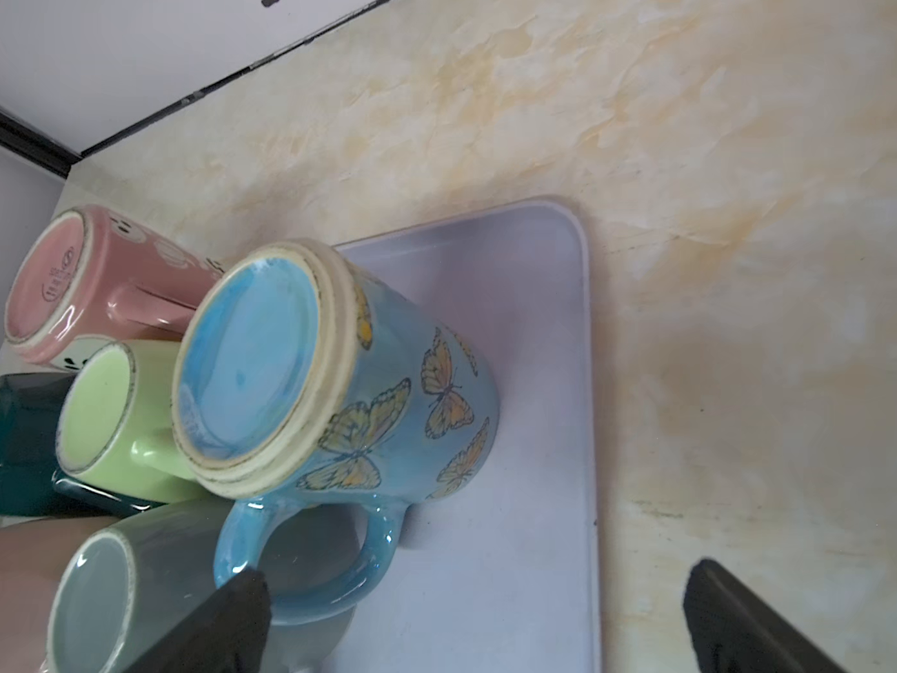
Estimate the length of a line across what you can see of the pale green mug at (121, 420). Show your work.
Actual size ≈ 6.7 cm
Edge pixels: (107, 346), (136, 496)
Apparent size = √((136 - 107)² + (496 - 346)²) = 153 px
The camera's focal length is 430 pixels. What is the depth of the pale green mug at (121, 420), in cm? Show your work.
Depth = focal length · actual size / apparent size = 430 · 6.7 / 153 = 18.8 cm
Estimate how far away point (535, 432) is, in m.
0.213
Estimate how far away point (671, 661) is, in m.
0.166
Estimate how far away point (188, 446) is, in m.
0.142
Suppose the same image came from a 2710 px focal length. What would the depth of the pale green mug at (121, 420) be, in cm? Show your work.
Depth = focal length · actual size / apparent size = 2710 · 6.7 / 153 = 118.7 cm
